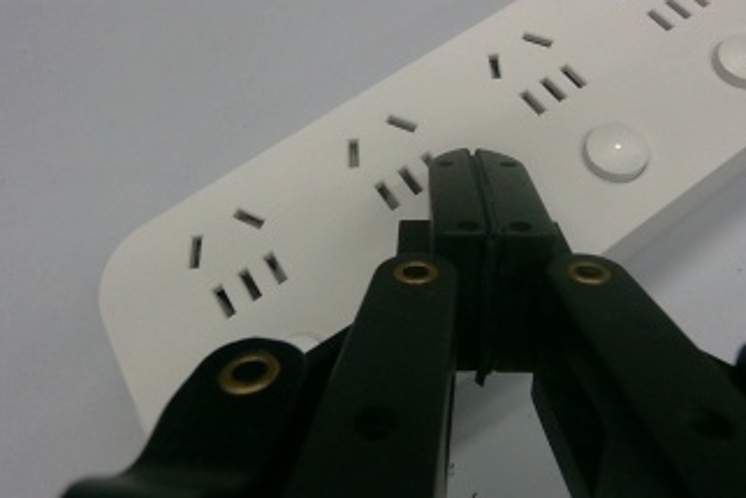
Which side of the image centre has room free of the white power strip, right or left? left
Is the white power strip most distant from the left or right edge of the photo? left
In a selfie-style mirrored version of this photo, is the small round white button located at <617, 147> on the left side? yes
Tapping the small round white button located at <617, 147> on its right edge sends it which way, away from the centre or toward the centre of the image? toward the centre
